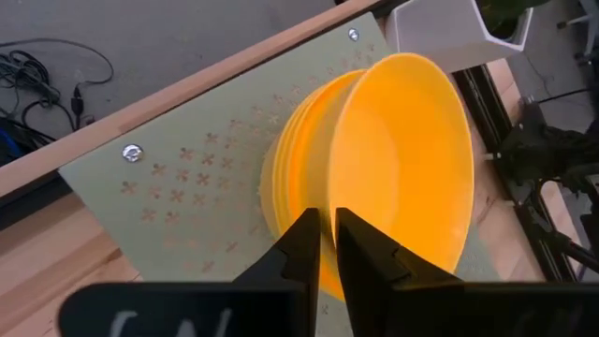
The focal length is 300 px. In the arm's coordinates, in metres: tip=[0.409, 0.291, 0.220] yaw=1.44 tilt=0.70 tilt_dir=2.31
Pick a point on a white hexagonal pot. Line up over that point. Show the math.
White hexagonal pot: at (435, 28)
Where the gripper would land: (265, 224)
Offset right in the image ≈ 0.254 m
Offset up in the image ≈ 0.244 m
Image right, in the arm's axes = (cos(yaw), sin(yaw)) = (cos(1.44), sin(1.44)) = (0.130, 0.991)
Image up, in the arm's axes = (-sin(yaw), cos(yaw)) = (-0.991, 0.130)
Move = offset right * image right + offset up * image up = 0.254 * (0.130, 0.991) + 0.244 * (-0.991, 0.130) = (-0.209, 0.283) m
New position = tip + move = (0.409, 0.291) + (-0.209, 0.283) = (0.200, 0.574) m
Distance to move = sqrt((-0.209)^2 + 0.283^2) = 0.352 m
Lined up to begin with (within 0.02 m)? 0.352 >= 0.02, so no
